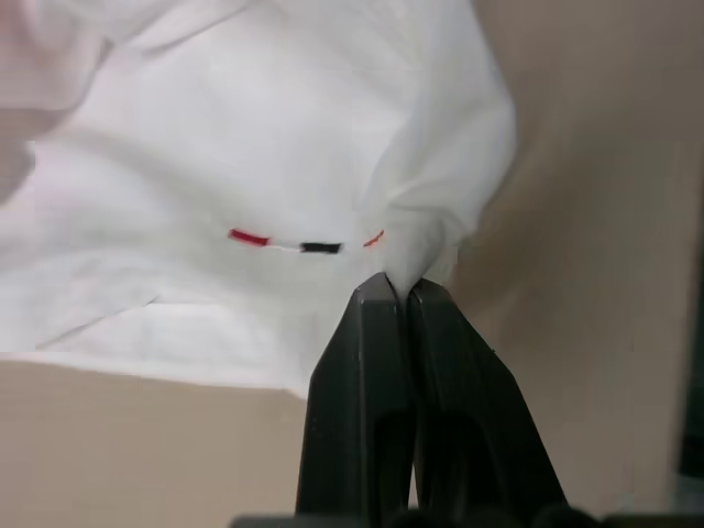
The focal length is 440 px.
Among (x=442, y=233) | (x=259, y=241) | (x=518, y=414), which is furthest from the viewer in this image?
(x=259, y=241)

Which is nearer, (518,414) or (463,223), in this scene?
(518,414)

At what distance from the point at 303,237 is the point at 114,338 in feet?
0.303

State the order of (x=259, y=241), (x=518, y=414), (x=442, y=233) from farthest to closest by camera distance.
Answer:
(x=259, y=241) > (x=442, y=233) > (x=518, y=414)

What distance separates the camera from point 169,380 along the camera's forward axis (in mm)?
166

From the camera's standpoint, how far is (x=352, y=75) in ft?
0.414

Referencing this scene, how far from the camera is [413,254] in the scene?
8.7cm

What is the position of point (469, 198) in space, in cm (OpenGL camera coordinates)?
(2.6, 1.5, -9.8)

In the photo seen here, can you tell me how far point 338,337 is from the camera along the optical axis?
0.073m

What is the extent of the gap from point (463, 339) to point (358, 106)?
82 millimetres

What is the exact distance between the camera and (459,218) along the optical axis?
9.8 centimetres

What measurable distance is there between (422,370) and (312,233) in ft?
0.258

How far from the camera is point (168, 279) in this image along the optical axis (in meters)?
0.158

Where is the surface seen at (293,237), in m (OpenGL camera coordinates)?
(-0.019, 0.009, -0.142)

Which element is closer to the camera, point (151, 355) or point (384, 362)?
point (384, 362)

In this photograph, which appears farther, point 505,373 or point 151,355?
point 151,355

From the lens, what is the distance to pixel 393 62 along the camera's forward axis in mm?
118

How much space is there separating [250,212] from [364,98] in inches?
2.10

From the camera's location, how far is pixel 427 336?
0.227 ft

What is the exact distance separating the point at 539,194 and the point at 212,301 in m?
0.111

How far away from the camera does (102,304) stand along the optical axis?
0.171 metres

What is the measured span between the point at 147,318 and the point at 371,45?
0.407 feet

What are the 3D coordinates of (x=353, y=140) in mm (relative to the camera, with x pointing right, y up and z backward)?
(0, 37, -127)
